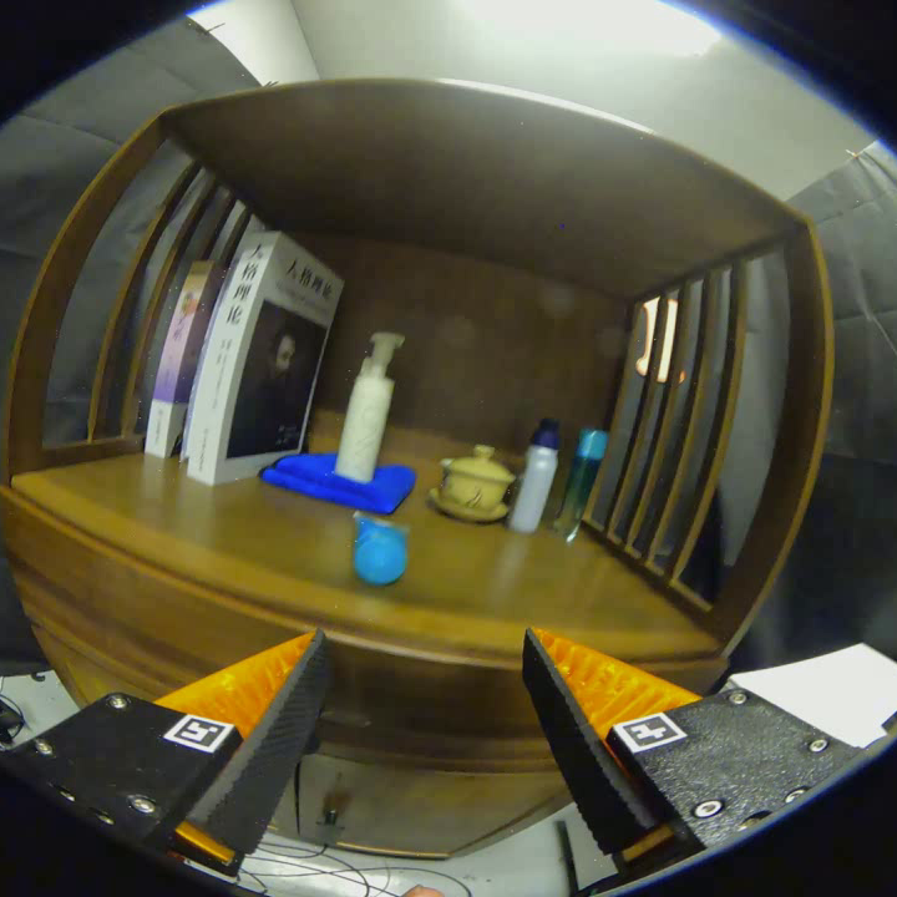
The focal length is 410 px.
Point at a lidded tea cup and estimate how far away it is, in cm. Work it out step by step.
Pixel: (472, 485)
Edge pixels: (441, 473), (510, 493)
Apparent size = √((510 - 441)² + (493 - 473)²) = 72 px
Physical size ≈ 7.6 cm
Depth = focal length × physical size / apparent size = 410 × 7.6 / 72 = 43.3 cm
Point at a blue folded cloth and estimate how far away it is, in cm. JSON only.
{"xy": [339, 481], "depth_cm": 38.4}
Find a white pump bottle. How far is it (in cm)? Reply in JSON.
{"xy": [365, 411], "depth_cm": 41.5}
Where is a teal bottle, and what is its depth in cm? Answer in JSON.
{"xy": [582, 479], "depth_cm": 43.4}
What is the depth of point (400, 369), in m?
0.515
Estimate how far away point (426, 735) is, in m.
0.181
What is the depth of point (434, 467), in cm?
53.5
